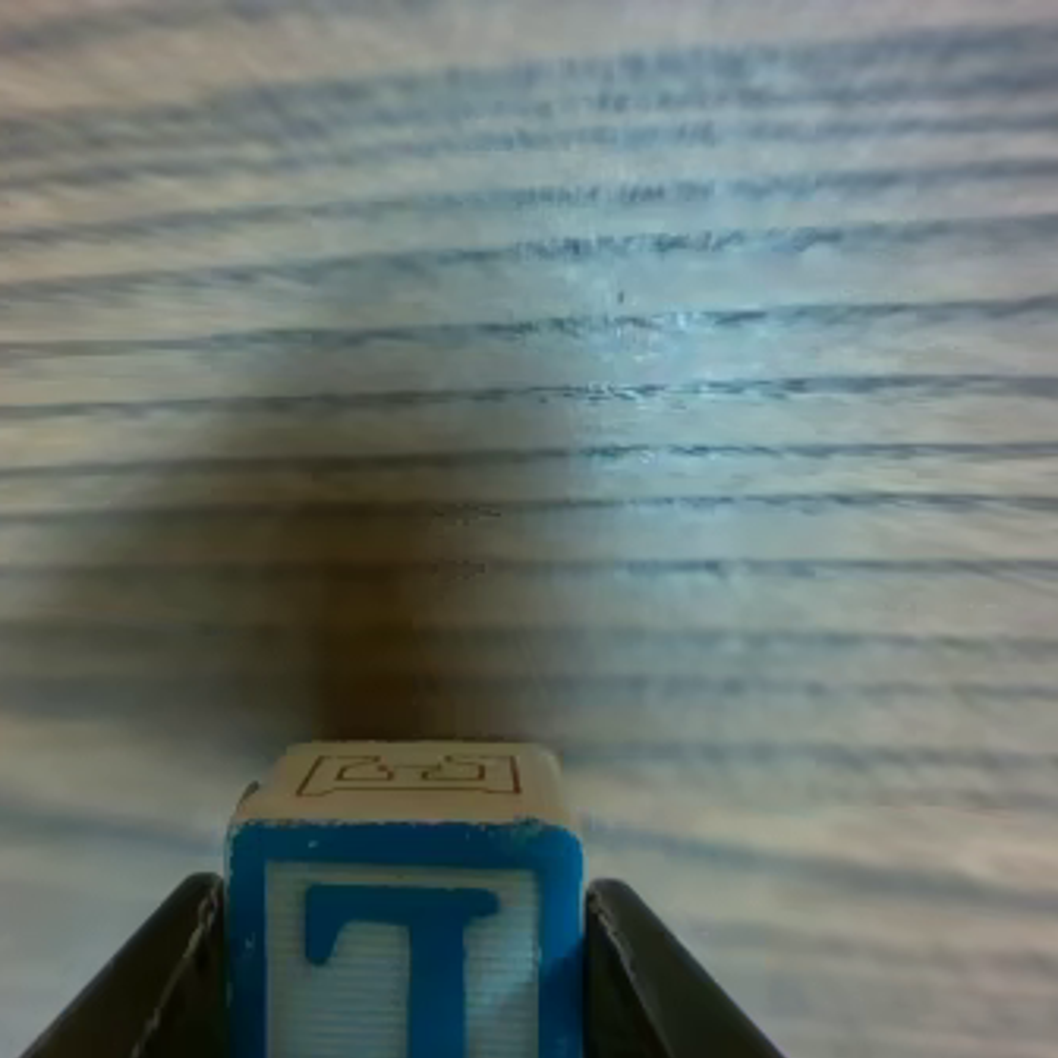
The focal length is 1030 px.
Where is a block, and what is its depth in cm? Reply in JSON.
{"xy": [401, 898], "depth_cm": 8.3}
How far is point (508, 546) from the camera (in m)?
0.123
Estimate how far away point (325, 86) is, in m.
0.121
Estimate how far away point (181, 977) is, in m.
0.073
